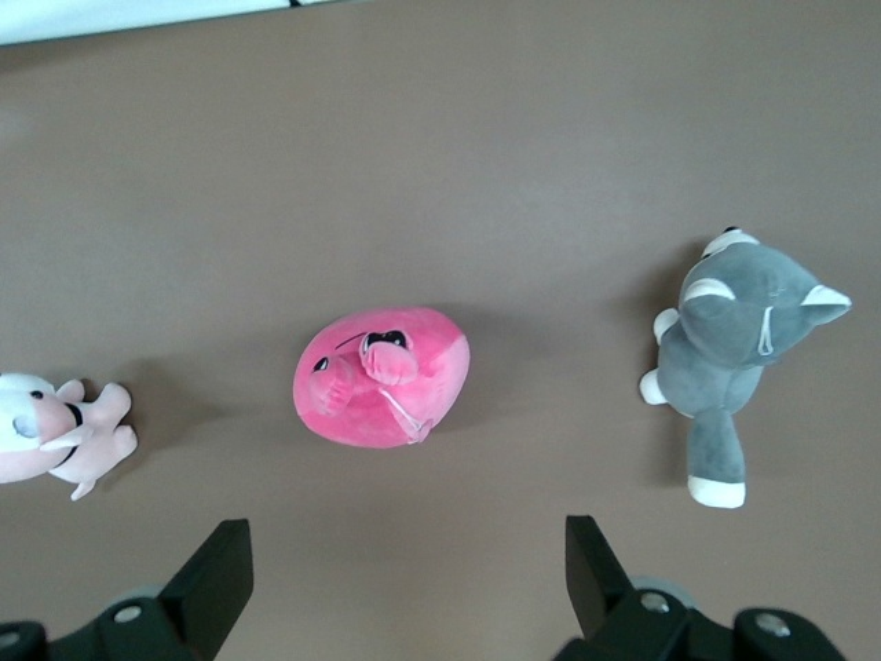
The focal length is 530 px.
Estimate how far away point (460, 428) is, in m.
0.65
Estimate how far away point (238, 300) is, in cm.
64.6
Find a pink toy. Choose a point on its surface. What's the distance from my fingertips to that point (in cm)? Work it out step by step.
Where the fingertips would meet: pixel (408, 526), depth ≈ 16.4 cm
Pink toy: pixel (380, 375), depth ≈ 46.1 cm
Ahead = object depth − fingertip depth = 46.1 − 16.4 = 29.7 cm
Right of the fingertips ≈ -4.4 cm
Down from the fingertips ≈ -2.3 cm
Distance = √(ahead² + right² + down²) = √(29.7² + (-4.4)² + (-2.3)²) = 30.1 cm
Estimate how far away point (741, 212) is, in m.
0.60
